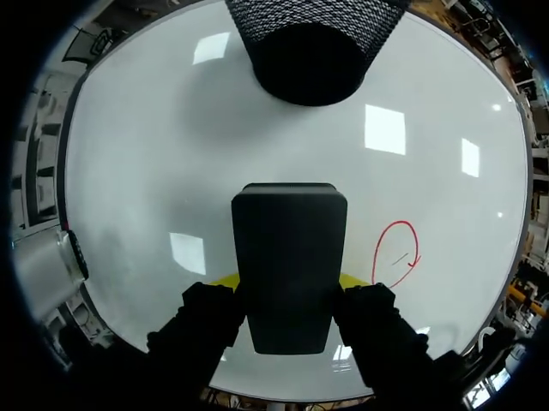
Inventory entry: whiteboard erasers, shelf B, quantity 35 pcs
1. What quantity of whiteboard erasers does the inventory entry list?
35 pcs
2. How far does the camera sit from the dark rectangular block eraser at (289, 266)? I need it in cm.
about 7.9 cm
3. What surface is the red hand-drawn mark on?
the glossy white tabletop
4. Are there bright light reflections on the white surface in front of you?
Yes, several bright reflections show on the white surface.
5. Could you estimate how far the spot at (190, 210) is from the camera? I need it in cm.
about 12.4 cm
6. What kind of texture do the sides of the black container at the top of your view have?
The sides have a fine mesh texture.
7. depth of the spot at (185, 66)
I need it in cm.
about 10.6 cm
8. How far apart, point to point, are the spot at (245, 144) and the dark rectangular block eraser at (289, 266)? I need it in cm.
about 8.3 cm
